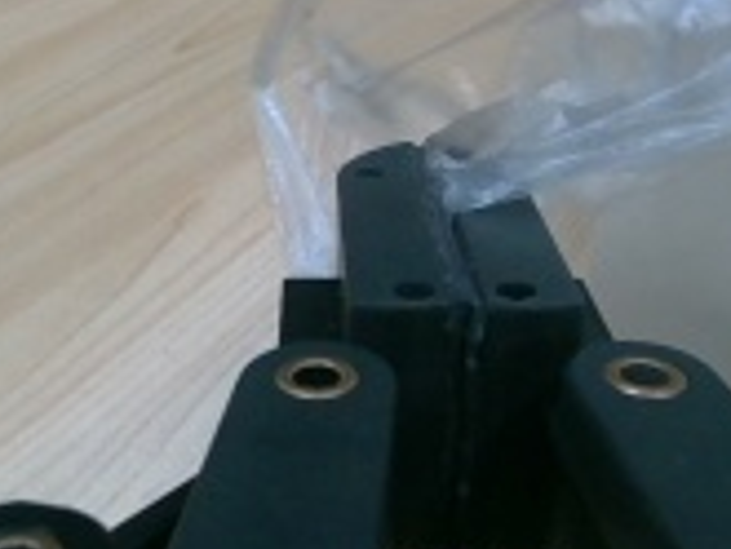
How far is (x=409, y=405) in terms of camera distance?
0.287 ft

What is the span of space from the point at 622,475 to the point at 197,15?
0.303 m

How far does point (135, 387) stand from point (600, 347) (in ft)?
0.581

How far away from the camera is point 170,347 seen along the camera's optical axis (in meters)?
0.248

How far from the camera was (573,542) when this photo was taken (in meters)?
0.082

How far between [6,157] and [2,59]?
0.167 feet

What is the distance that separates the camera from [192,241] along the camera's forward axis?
271mm

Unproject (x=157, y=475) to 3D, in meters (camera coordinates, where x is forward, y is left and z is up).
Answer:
(0.226, 0.049, -0.047)

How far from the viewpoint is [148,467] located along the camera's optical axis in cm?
22.8

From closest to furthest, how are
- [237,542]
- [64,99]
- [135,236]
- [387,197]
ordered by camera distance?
[237,542] → [387,197] → [135,236] → [64,99]

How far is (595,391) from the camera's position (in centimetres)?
7.7

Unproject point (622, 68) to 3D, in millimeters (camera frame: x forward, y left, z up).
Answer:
(127, -34, 27)

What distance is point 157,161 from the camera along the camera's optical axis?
291 mm

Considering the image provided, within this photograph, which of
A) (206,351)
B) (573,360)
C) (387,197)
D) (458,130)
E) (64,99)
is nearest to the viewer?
(573,360)

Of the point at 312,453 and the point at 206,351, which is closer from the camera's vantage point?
the point at 312,453

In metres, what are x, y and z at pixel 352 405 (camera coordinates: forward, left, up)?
(0.074, 0.001, -0.010)

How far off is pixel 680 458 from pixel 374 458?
0.021m

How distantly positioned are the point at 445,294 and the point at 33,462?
17.1 cm

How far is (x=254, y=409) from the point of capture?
0.074 metres

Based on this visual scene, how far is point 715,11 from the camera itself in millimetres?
124

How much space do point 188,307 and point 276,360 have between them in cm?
18.1

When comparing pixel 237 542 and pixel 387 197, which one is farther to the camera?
pixel 387 197

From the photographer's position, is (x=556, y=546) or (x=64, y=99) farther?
(x=64, y=99)
